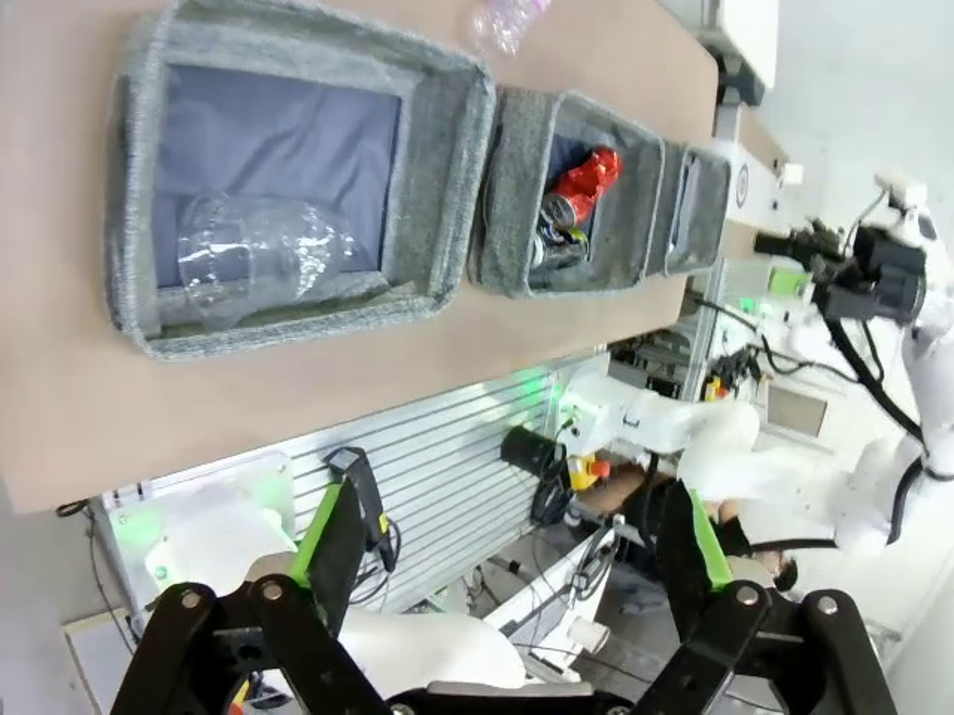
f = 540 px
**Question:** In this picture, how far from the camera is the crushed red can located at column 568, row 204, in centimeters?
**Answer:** About 60.1 cm.

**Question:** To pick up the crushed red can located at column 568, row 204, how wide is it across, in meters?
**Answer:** About 0.050 m.

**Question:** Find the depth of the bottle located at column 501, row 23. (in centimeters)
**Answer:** About 44.3 cm.

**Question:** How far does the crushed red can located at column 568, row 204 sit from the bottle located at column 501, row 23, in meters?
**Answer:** About 0.226 m.

